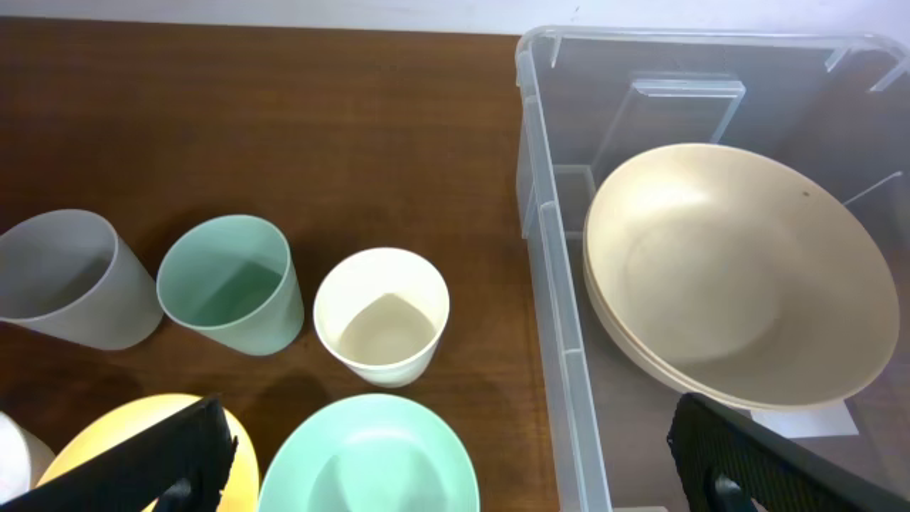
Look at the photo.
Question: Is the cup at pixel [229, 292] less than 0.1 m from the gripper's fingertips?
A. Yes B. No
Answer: B

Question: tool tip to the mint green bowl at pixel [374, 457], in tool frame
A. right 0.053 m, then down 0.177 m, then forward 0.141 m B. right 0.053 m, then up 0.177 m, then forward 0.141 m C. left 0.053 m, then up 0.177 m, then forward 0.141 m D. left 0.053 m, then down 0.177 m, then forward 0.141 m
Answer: D

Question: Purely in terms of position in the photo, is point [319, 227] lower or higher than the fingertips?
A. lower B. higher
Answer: B

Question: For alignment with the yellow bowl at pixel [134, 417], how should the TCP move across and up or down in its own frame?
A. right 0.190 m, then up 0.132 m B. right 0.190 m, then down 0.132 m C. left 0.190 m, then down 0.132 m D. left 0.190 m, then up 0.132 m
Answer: C

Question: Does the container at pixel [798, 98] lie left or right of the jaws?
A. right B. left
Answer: A

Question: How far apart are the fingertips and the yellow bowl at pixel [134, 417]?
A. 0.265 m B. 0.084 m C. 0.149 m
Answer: A

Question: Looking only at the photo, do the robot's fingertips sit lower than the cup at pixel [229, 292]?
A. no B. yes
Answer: B

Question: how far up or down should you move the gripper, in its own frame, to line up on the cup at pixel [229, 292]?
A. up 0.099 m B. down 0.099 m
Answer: B

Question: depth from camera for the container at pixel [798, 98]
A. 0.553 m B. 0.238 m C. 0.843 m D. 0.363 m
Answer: D

